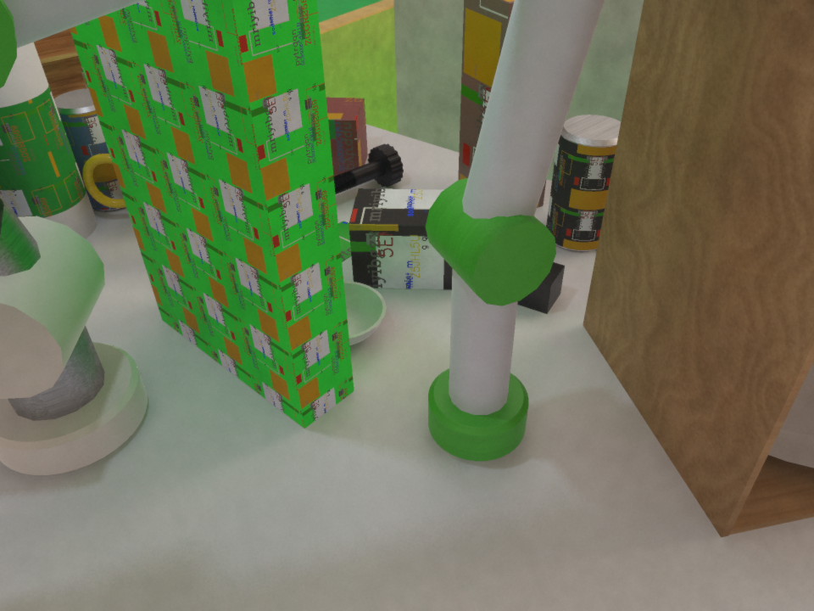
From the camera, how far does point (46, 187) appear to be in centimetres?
66.5

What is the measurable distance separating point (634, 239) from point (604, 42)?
0.583 m

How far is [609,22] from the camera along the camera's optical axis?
932mm

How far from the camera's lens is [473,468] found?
473mm

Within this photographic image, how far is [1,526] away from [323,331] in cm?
24.7

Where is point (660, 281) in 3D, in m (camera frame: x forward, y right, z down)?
(0.454, 0.172, -0.016)

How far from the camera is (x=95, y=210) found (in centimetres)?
76.8

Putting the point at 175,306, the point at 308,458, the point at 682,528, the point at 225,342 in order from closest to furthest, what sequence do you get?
the point at 682,528
the point at 308,458
the point at 225,342
the point at 175,306

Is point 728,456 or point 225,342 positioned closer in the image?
point 728,456

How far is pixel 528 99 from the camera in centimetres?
33.6

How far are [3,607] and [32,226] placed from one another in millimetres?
238

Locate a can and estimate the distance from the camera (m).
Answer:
[582, 181], 0.631 m

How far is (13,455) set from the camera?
0.459 m

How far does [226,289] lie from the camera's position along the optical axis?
1.573 ft

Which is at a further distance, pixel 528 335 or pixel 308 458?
pixel 528 335

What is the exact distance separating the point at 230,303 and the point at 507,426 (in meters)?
0.217

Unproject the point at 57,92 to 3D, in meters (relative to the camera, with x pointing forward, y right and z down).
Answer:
(2.195, -1.147, -0.699)

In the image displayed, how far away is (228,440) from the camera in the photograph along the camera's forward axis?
0.498 metres
